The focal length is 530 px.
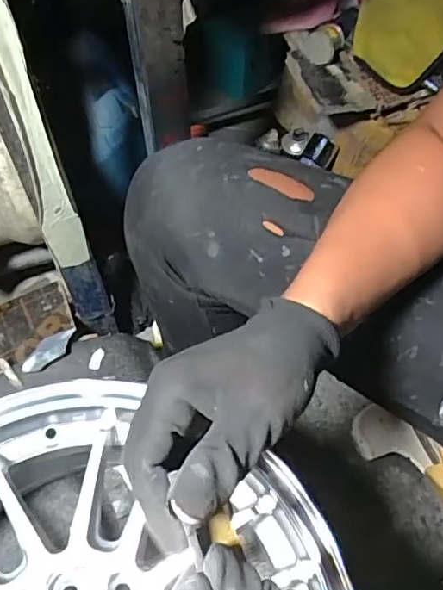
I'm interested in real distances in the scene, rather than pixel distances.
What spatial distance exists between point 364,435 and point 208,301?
43.2 cm

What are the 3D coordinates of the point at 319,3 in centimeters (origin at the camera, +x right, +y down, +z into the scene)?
(15.2, -45.4, 80.2)

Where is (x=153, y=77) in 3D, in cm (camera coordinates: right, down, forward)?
(-7.2, -23.1, 54.6)

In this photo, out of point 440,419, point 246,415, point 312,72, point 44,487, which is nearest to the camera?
point 246,415

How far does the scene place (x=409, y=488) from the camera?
2.628ft

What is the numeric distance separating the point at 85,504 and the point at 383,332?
28.3 cm

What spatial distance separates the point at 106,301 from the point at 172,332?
259 millimetres

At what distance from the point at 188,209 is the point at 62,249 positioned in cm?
30.8

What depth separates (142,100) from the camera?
603 mm

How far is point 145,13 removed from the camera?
48.7cm

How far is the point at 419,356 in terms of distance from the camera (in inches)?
18.00

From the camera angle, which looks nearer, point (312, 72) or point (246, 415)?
point (246, 415)

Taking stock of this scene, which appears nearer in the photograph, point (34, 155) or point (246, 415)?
point (246, 415)

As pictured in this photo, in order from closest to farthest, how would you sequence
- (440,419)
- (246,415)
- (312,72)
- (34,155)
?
(246,415) < (440,419) < (34,155) < (312,72)

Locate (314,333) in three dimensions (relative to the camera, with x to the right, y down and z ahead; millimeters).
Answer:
(51, 21, 293)

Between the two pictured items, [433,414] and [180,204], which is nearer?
[180,204]

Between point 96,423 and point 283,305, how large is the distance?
0.252m

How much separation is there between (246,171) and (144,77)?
0.220m

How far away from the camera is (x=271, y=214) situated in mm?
399

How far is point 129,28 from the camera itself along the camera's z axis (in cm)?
52.3

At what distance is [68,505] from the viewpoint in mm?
600

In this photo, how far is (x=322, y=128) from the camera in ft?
3.196

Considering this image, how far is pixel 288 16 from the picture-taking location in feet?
2.616
